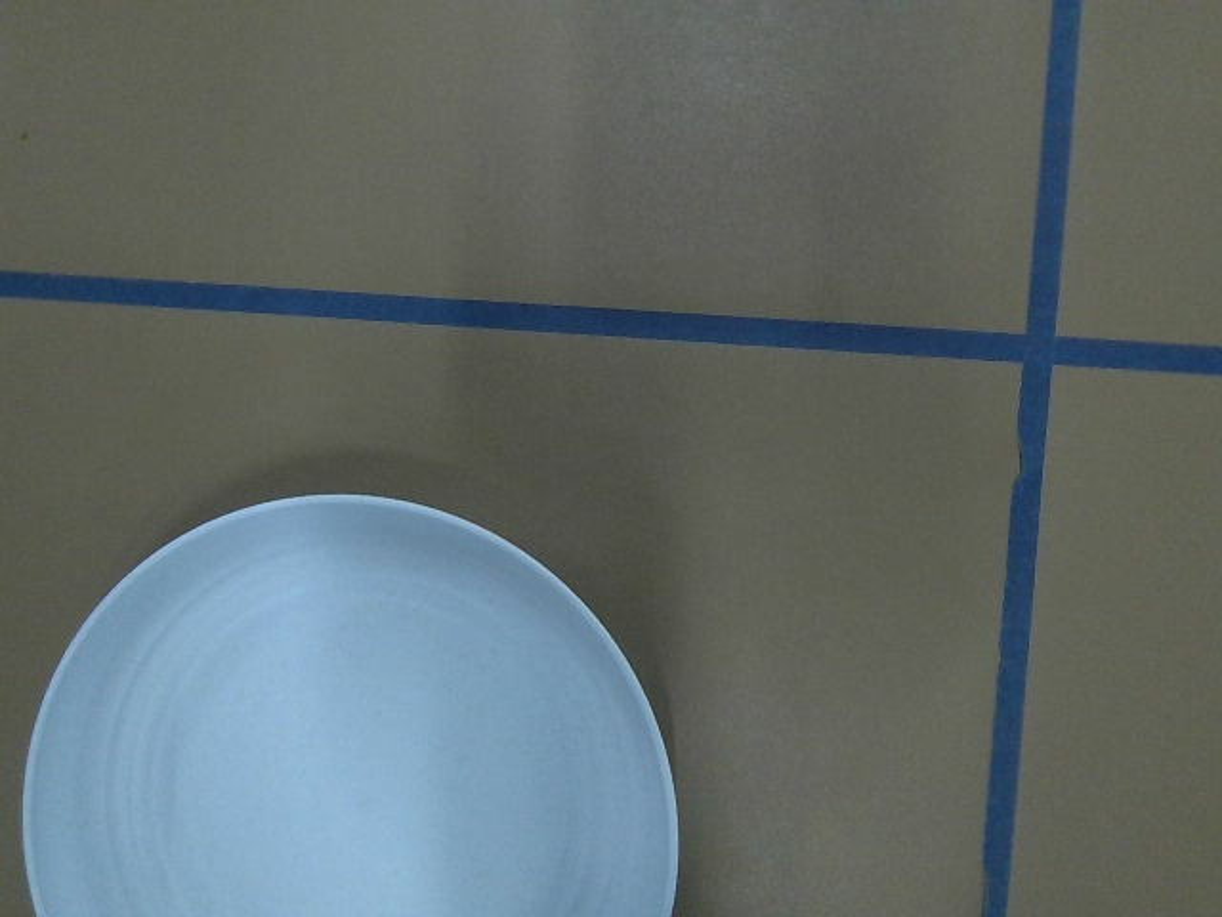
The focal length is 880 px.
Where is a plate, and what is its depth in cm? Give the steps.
Location: (337, 705)
Edges: (42, 705), (648, 705)
Span in the image = 648 - 42 = 606 px
Real span ≈ 21.6 cm
Distance from the camera = focal length * real span / span in the image = 880 * 21.6 / 606 = 31.4 cm
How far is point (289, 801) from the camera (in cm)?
32.9
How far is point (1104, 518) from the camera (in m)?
0.312
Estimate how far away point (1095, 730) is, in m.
0.313
